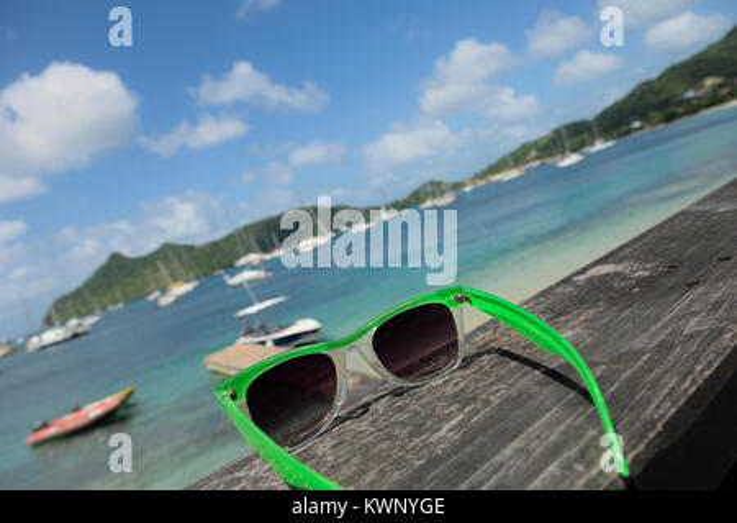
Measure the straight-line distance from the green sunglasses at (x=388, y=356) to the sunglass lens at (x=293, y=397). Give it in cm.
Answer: 5.7 cm
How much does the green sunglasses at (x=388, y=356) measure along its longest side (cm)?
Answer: 18.3 cm
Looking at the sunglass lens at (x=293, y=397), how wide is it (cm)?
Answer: 4.9 cm
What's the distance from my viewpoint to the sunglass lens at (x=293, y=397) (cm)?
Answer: 23.9 cm
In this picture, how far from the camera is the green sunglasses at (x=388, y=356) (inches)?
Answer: 10.4 in
